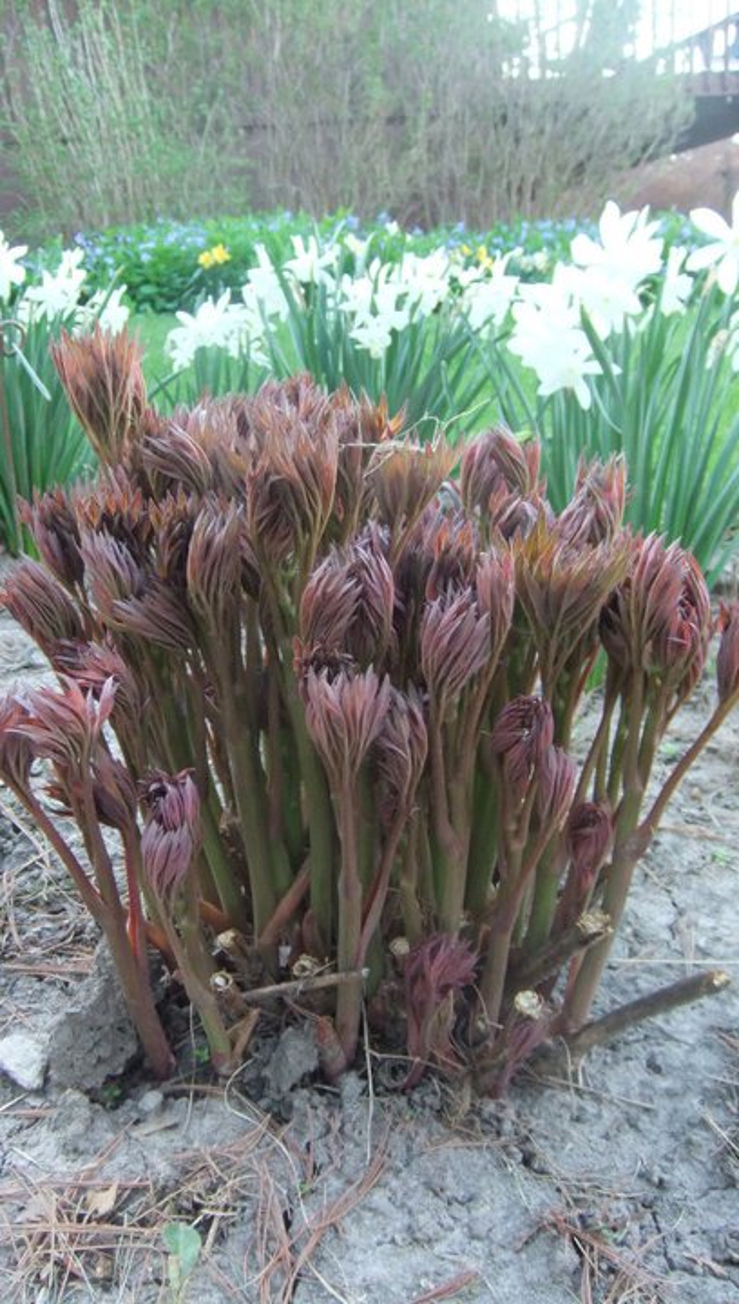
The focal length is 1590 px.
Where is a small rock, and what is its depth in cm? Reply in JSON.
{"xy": [93, 1031], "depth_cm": 76.1}
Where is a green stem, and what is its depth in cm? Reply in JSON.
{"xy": [350, 919], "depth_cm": 68.0}
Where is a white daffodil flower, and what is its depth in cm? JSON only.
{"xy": [553, 343], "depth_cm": 105.6}
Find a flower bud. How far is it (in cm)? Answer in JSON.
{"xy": [524, 739], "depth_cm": 64.0}
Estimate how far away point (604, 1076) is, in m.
0.773
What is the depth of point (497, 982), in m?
0.720
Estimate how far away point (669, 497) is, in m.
1.184
